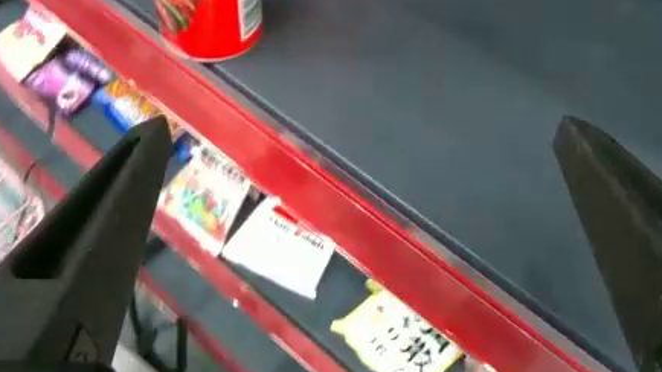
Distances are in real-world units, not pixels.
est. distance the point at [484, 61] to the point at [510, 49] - 0.024 meters.
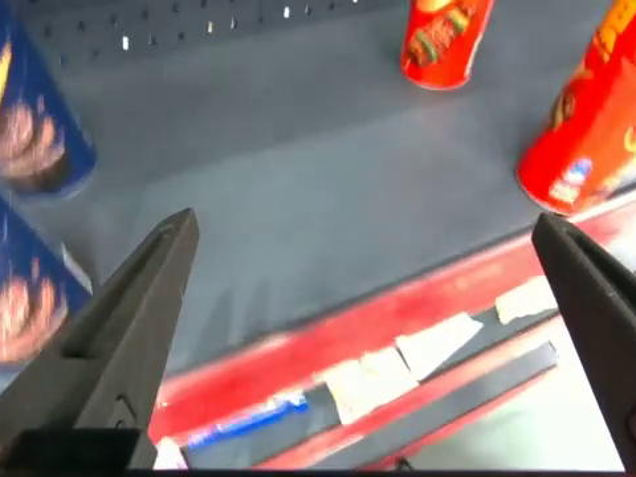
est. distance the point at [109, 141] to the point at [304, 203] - 0.159 meters.
